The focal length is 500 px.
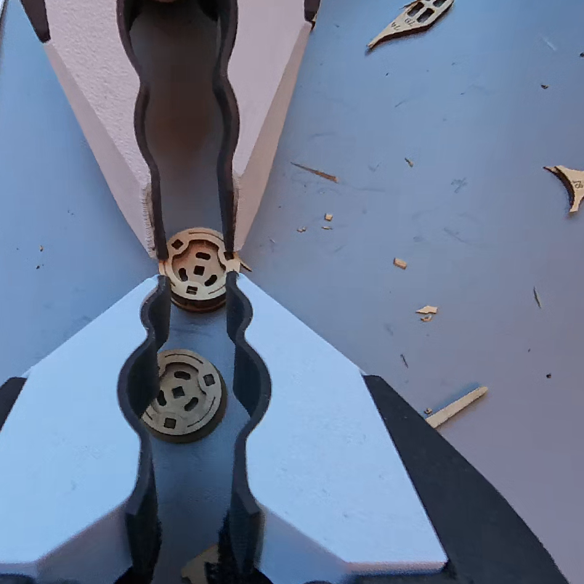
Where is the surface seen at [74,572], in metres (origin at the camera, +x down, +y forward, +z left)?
(0.038, 0.060, 0.029)

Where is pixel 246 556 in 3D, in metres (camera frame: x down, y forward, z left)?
(0.041, 0.073, 0.008)

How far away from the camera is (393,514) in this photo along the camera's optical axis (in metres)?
0.07

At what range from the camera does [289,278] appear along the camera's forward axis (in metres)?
0.17

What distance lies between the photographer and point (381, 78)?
0.694 feet

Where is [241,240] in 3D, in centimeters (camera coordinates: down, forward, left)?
(-1.5, 15.6, 1.8)

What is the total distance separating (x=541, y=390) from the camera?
0.550 ft

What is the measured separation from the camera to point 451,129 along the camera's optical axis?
8.09 inches

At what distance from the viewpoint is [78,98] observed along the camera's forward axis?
0.427 feet

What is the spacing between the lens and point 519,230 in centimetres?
19.1

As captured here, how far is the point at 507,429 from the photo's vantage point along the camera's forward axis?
0.528ft

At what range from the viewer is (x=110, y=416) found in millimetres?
80
